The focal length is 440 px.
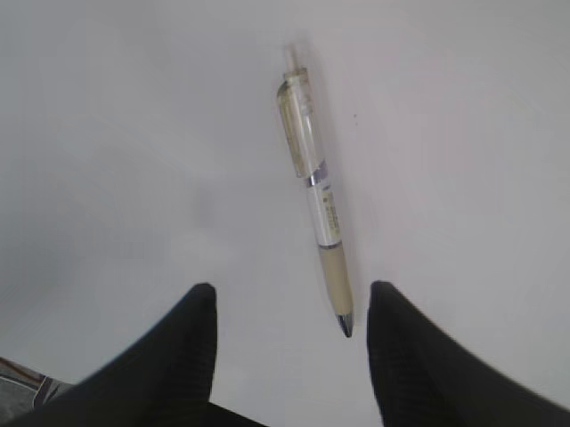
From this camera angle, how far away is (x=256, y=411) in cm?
24.8

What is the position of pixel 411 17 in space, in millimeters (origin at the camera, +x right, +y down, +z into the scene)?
(56, -80, 195)

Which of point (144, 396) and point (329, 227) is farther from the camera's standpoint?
point (329, 227)

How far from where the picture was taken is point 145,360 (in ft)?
0.26

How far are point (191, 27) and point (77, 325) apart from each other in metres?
0.16

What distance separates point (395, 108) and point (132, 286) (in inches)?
6.14

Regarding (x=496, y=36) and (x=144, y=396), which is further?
(x=496, y=36)

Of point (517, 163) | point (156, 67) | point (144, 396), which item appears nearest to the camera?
point (144, 396)

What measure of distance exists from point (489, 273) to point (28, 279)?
0.767ft

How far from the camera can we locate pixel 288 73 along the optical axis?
19.2cm

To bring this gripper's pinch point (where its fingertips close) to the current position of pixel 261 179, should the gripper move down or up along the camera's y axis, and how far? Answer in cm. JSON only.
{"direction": "up", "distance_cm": 4.1}

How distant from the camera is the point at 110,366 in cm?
7.9

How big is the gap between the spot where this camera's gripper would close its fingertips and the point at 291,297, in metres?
0.11

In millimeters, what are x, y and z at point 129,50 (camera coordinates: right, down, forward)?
(-68, -65, 192)

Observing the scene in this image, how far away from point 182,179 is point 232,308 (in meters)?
0.07

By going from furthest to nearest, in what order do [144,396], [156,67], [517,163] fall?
1. [517,163]
2. [156,67]
3. [144,396]

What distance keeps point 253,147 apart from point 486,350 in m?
0.17

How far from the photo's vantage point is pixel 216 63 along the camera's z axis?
0.20 metres

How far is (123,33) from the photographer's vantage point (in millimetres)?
190

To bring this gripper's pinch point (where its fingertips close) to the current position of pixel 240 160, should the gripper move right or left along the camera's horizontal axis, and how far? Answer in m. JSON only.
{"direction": "left", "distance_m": 0.023}

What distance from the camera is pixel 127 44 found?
19.1 cm

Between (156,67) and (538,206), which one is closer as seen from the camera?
(156,67)

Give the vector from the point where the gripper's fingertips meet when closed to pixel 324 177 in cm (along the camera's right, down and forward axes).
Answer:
(1.6, -4.2, 8.3)

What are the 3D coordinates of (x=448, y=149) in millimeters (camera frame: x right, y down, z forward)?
(79, -24, 212)

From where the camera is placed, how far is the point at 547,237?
0.23 meters

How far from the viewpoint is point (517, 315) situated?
0.24 metres

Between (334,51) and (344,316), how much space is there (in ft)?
0.43
